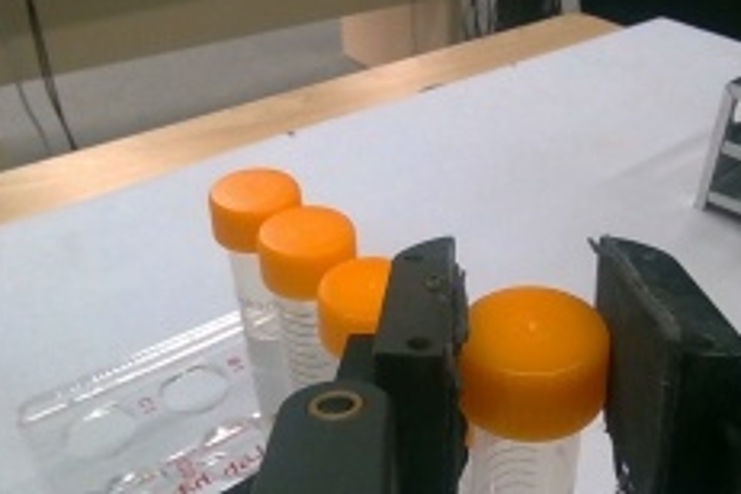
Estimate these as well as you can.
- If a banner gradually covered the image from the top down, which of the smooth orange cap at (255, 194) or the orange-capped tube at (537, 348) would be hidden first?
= the smooth orange cap
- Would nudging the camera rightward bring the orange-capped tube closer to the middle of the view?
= yes
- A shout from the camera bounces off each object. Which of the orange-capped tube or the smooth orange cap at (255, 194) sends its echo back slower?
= the smooth orange cap
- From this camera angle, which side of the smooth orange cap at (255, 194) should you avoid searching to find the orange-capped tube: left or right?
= left
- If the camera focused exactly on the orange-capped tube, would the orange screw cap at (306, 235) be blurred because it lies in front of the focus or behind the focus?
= behind the focus
